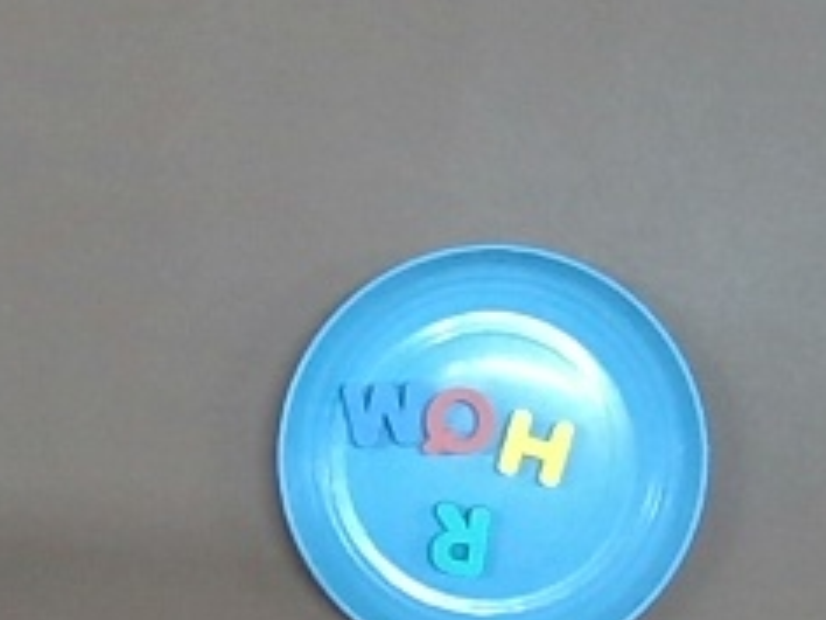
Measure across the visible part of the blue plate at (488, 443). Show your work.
Actual size ≈ 19.6 cm
Edges: (278, 458), (705, 458)
Size in pixels = 705 − 278 = 427 px
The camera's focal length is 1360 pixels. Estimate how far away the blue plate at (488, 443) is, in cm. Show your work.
Depth = focal length × actual size / size in pixels = 1360 × 19.6 / 427 = 62.4 cm
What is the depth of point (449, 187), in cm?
64.2
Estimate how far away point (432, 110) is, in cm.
64.1
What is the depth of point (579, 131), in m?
0.637
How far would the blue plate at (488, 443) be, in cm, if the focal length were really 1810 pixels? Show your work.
Depth = focal length × actual size / size in pixels = 1810 × 19.6 / 427 = 83.1 cm
